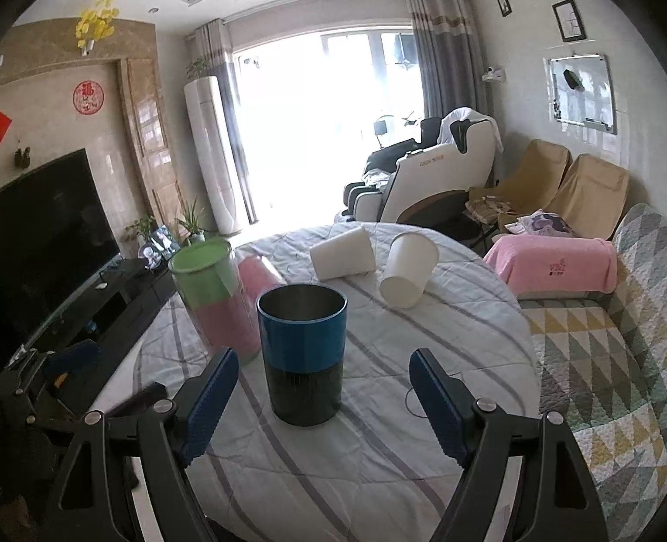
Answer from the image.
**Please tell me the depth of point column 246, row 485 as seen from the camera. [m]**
Roughly 0.152 m.

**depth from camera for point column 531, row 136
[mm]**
About 1418 mm from the camera.

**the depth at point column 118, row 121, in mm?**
1327 mm.

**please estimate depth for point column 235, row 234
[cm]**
Approximately 258.6 cm.

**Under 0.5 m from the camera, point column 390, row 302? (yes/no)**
Yes

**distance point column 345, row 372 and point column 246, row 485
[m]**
approx 0.143 m

